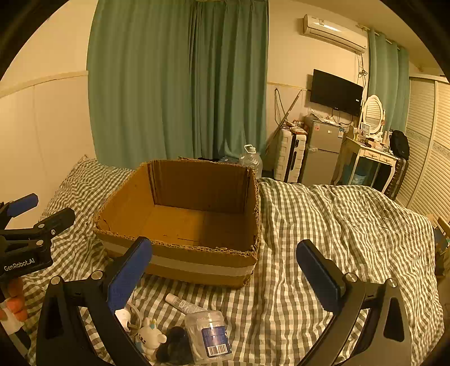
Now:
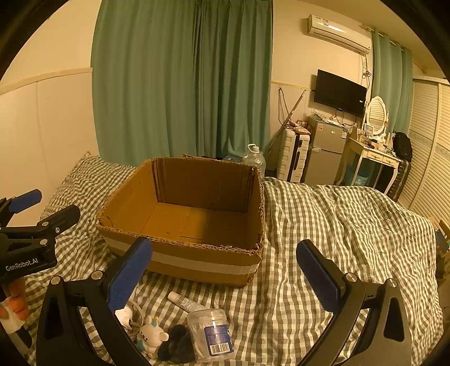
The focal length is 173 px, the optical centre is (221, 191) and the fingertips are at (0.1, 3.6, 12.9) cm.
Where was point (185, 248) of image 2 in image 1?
[181, 250]
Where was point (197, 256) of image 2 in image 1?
[193, 259]
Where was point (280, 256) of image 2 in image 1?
[277, 257]
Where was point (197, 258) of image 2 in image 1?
[194, 261]
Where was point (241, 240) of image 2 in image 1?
[237, 241]
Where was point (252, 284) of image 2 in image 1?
[249, 285]
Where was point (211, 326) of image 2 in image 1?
[208, 327]
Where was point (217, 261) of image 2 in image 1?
[213, 263]
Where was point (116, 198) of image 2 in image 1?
[113, 201]
